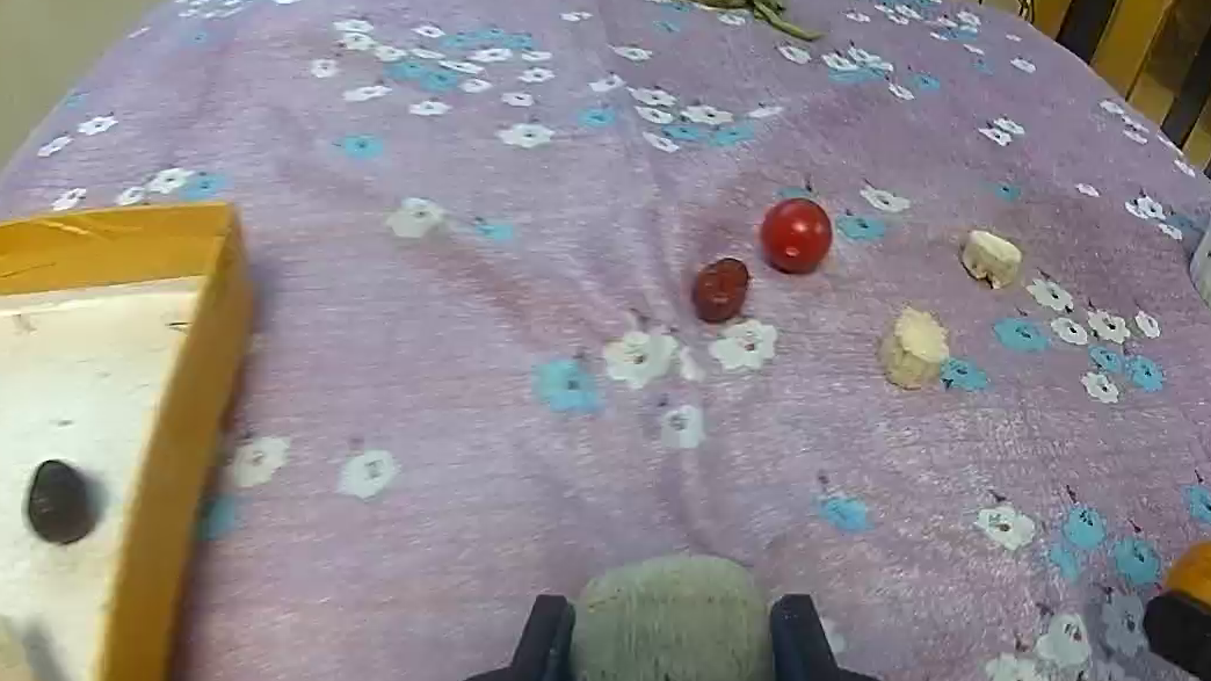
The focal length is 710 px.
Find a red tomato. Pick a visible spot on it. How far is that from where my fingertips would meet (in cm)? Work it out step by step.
Where the fingertips would meet: pixel (666, 616), depth: about 13.1 cm
Red tomato: pixel (792, 236), depth: about 26.7 cm
Ahead = object depth - fingertip depth = 26.7 - 13.1 = 13.6 cm
Right of the fingertips: about 4.9 cm
Down from the fingertips: about -11.0 cm
Straight-line distance = sqrt(ahead^2 + right^2 + down^2) = sqrt(13.6^2 + 4.9^2 + (-11.0)^2) = 18.2 cm
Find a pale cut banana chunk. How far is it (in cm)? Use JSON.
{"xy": [914, 350], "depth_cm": 24.3}
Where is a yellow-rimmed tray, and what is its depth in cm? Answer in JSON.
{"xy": [89, 340], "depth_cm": 21.1}
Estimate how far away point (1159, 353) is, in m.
0.30
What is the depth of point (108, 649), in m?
0.12
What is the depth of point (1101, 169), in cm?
41.7
